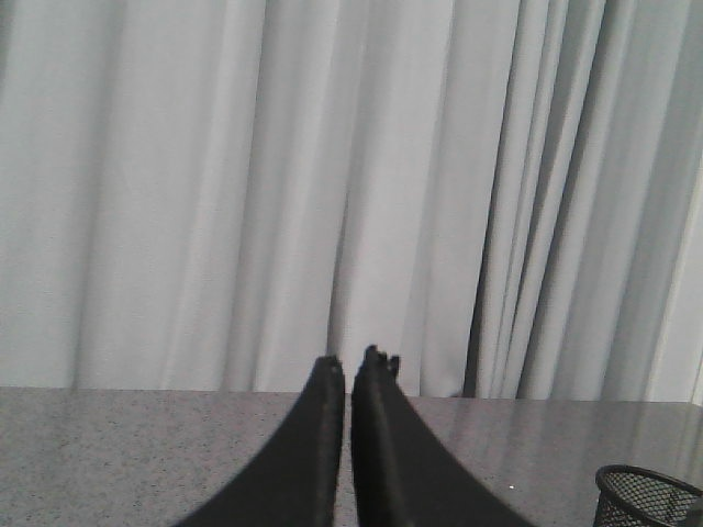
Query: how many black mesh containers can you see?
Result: just one
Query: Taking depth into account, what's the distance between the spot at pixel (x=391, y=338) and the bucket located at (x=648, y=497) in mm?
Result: Roughly 385 millimetres.
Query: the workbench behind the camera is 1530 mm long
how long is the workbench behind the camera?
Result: 1530 mm
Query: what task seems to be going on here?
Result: not clear, nothing's being handled
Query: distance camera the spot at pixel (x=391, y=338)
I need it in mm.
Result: Roughly 742 millimetres.
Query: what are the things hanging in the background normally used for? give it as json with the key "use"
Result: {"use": "covering windows or screening off an area"}
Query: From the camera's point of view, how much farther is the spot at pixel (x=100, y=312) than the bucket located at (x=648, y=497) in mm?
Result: Roughly 219 millimetres.
